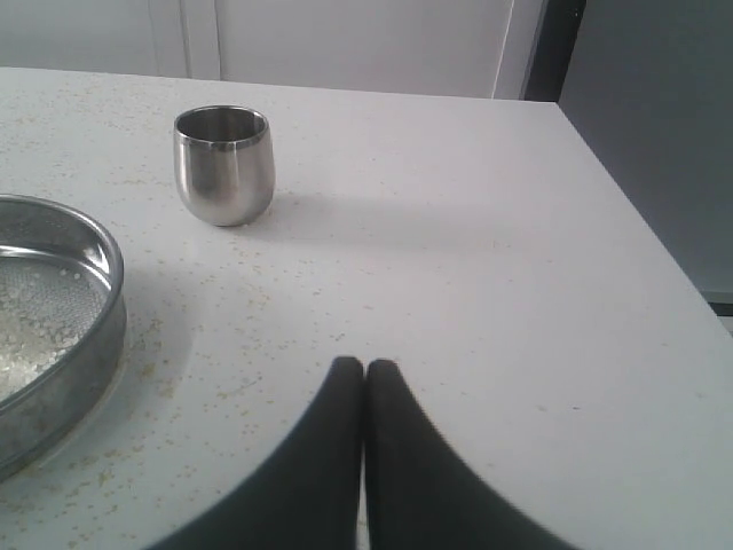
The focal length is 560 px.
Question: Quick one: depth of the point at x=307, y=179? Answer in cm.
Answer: That's 52.3 cm.

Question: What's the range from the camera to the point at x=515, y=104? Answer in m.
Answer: 0.711 m or so.

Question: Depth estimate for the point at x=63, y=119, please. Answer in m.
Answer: Depth: 0.600 m.

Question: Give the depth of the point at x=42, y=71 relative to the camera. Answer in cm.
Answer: The camera is 71.7 cm from the point at x=42, y=71.

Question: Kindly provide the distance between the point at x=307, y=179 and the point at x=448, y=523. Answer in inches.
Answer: Around 18.7 in.

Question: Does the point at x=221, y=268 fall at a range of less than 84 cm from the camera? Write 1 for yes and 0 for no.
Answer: 1

